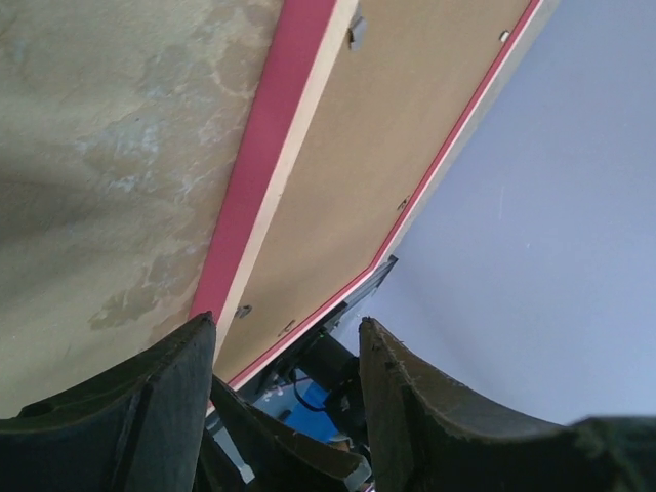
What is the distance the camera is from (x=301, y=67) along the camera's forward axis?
15.9 cm

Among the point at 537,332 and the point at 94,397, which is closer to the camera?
the point at 94,397

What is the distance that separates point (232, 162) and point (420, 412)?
14.4 cm

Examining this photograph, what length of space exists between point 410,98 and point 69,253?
254mm

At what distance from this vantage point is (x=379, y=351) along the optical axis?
10.7 centimetres

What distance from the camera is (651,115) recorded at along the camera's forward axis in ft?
2.000

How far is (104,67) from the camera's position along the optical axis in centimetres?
11.1

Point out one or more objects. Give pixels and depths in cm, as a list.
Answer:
- board [382, 154]: 34.8 cm

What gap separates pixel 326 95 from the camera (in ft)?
0.706

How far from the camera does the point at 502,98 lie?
688 millimetres

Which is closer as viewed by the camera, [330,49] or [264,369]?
[330,49]

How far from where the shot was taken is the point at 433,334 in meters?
0.838

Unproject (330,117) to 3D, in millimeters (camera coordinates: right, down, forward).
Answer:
(1, -68, 234)

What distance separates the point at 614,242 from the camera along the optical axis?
0.664 m

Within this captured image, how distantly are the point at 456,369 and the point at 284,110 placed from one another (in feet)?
2.512

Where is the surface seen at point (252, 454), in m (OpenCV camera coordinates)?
(-0.047, 0.131, 0.272)

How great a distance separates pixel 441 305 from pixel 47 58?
78.4 centimetres

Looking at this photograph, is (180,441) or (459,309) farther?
(459,309)
